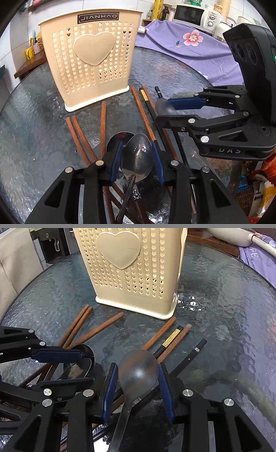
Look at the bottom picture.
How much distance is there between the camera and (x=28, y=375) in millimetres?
155

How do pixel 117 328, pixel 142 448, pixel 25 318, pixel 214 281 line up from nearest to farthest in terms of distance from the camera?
pixel 142 448, pixel 117 328, pixel 25 318, pixel 214 281

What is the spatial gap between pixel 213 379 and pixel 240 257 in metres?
0.656

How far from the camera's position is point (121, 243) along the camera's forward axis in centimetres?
12.5

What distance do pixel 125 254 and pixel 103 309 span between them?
0.105 m

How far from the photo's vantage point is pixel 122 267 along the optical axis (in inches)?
6.00

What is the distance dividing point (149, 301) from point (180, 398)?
0.139m

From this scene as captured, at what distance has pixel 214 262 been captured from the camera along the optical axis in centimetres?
32.1

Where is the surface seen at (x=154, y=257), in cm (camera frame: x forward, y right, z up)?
(12.7, 1.8, 8.5)

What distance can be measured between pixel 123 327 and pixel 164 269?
9.6 cm

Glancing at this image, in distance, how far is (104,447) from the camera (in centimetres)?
10.8

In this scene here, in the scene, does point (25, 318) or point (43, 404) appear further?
point (25, 318)

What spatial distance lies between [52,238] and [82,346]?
0.933 m

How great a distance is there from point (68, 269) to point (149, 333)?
32.4 centimetres

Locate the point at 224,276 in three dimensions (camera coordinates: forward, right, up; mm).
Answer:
(272, 212, 150)

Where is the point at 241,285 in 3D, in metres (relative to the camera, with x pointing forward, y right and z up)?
(0.253, 0.252, 0.127)

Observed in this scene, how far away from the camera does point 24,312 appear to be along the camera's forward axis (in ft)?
0.786

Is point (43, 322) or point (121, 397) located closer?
point (121, 397)

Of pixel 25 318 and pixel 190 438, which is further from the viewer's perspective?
pixel 25 318

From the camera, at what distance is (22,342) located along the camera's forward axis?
113 mm

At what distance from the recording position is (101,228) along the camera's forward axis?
0.116 metres

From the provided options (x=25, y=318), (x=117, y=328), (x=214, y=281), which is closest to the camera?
(x=117, y=328)

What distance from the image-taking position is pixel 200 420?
56 mm
